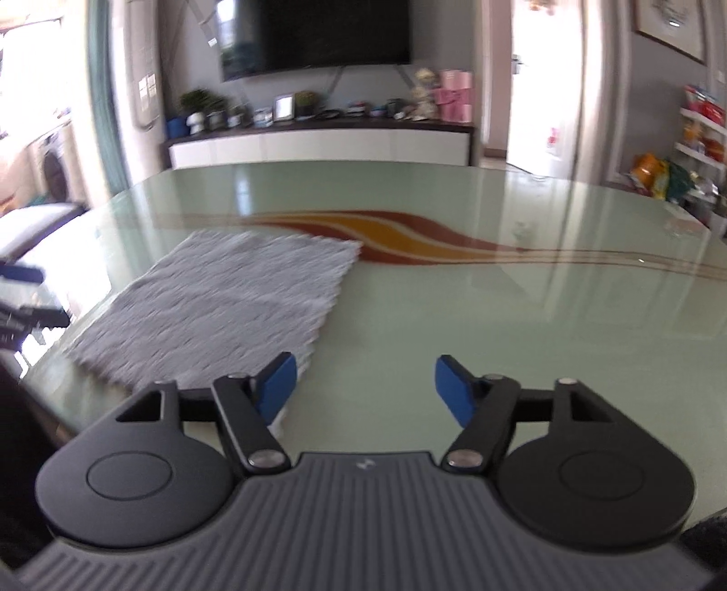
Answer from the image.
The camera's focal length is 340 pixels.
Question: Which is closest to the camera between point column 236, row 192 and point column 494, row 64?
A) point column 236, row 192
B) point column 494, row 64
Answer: A) point column 236, row 192

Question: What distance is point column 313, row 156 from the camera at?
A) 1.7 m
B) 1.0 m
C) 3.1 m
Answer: A) 1.7 m

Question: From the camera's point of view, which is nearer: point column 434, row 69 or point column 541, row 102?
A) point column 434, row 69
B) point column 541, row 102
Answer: A) point column 434, row 69

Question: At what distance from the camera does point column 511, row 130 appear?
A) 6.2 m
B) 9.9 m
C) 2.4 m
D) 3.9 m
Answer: C) 2.4 m

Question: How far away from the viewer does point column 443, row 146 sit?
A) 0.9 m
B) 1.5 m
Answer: B) 1.5 m

